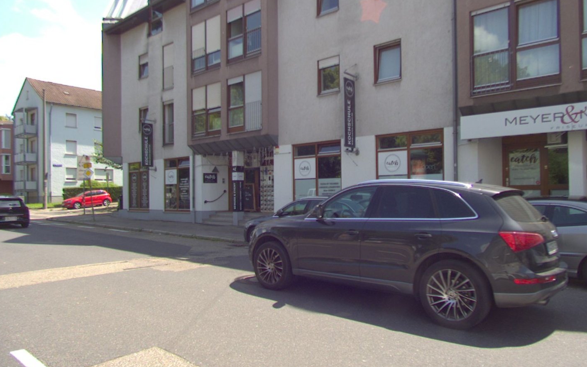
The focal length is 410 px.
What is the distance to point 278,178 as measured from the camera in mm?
15920

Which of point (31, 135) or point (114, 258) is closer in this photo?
point (114, 258)

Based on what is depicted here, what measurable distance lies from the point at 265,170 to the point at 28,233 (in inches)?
427

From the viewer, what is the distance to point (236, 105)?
1725cm

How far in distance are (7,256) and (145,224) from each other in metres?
10.9

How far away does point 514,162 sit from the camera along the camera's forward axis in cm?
1199

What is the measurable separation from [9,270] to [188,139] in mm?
10684

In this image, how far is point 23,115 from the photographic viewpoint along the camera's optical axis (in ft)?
134

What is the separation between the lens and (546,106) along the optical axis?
10.0 meters

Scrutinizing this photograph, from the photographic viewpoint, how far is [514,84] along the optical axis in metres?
10.3

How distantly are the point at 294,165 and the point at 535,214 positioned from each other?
11.7 meters

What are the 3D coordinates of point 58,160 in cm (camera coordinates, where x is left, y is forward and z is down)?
(2390, 4184, -228)

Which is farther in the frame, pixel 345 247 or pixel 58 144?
pixel 58 144

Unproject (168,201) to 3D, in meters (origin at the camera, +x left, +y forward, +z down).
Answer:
(6.32, 20.85, 0.87)

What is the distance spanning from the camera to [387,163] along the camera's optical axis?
13113 mm

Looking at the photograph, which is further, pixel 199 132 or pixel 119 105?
pixel 119 105

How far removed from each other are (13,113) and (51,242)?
132ft

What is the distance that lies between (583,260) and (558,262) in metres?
0.21

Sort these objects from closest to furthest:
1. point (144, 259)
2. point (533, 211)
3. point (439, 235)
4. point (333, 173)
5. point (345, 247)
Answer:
1. point (533, 211)
2. point (439, 235)
3. point (345, 247)
4. point (144, 259)
5. point (333, 173)

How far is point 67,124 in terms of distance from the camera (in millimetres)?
42733

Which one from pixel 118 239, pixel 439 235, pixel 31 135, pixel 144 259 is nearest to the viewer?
pixel 439 235

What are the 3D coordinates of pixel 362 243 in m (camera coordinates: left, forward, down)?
(-0.87, 5.26, 0.74)

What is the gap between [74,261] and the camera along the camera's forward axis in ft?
32.7
